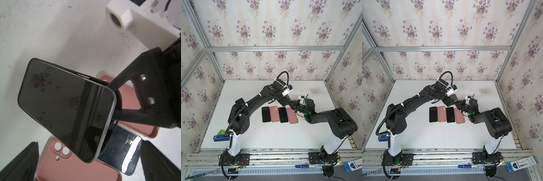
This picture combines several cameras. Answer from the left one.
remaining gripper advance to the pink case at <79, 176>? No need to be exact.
~6 centimetres.
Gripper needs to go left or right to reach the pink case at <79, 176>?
Left.
